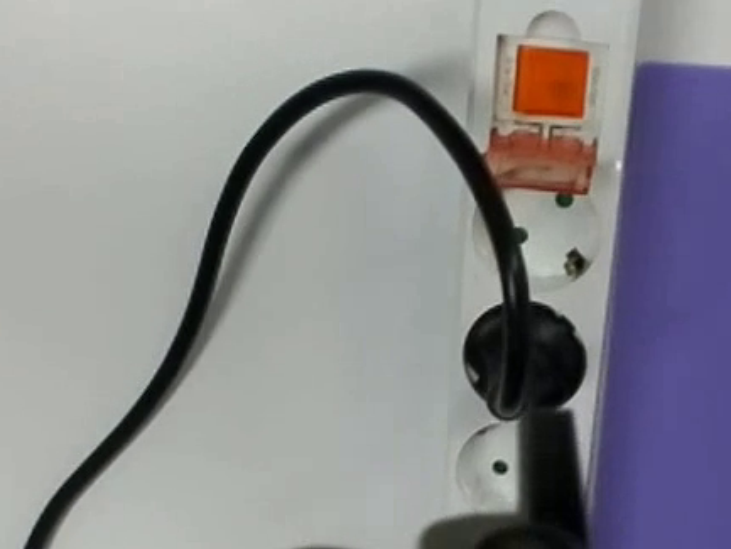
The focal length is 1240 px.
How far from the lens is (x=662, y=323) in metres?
0.421

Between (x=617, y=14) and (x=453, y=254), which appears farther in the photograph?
(x=453, y=254)

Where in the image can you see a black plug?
[525,360]

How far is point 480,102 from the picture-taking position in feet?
1.247

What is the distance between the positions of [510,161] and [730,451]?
13.9cm

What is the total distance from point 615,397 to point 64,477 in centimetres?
22.1

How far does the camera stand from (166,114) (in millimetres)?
445

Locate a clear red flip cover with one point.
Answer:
(542, 159)

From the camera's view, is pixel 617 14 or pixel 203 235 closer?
pixel 617 14

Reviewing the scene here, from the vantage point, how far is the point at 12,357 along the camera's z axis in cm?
49.1

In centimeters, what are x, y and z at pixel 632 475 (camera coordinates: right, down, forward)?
(9.7, 7.3, 44.0)

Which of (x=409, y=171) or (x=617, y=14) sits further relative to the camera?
(x=409, y=171)

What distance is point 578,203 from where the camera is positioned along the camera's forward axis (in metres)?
0.379

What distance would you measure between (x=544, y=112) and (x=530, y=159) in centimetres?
1.5

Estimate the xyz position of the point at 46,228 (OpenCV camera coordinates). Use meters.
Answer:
(-0.115, -0.016, 0.471)

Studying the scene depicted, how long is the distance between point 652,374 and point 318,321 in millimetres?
122

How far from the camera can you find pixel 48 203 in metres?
0.467

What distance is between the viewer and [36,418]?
1.631ft

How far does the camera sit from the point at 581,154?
37.5cm
